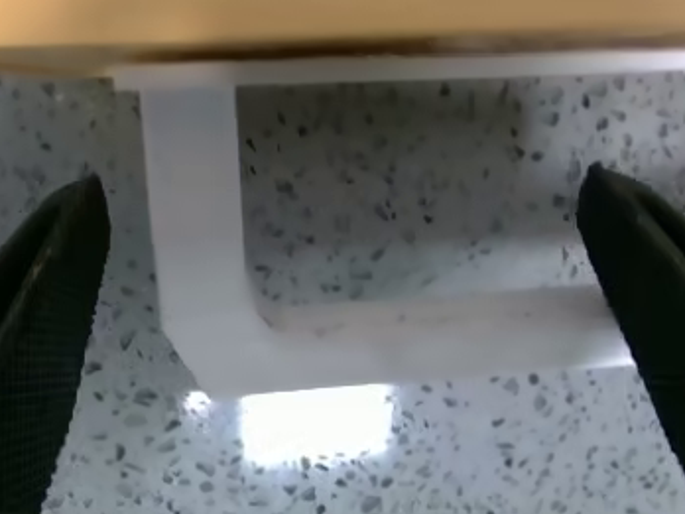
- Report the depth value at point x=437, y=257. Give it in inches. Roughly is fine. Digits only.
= 6
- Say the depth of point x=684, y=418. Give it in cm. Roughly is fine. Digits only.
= 9
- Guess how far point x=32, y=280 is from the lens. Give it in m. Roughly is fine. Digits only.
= 0.09
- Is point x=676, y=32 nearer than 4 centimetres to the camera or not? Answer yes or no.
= no
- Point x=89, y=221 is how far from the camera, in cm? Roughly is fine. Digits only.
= 11
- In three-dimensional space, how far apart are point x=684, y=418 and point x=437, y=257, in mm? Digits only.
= 70
